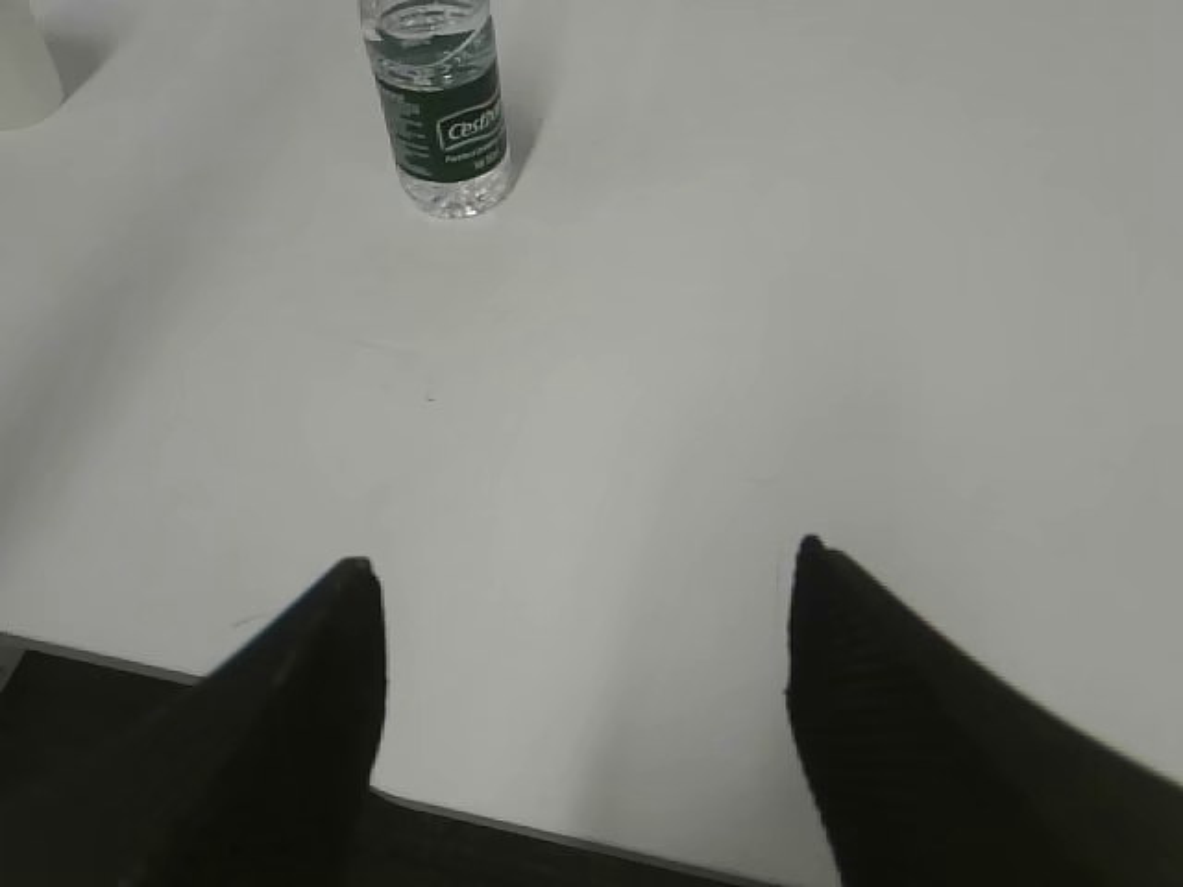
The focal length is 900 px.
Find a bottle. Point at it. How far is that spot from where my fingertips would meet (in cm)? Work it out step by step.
Where the fingertips would meet: pixel (587, 601), depth ≈ 12.1 cm
Bottle: pixel (442, 106), depth ≈ 42.8 cm
Forward = object depth − fingertip depth = 42.8 − 12.1 = 30.7 cm
Right of the fingertips ≈ -7.1 cm
Down from the fingertips ≈ -16.9 cm
Straight-line distance = √(forward² + right² + down²) = √(30.7² + (-7.1)² + (-16.9)²) = 35.8 cm
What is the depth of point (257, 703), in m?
0.084
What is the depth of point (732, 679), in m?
0.331
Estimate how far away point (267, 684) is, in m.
0.087
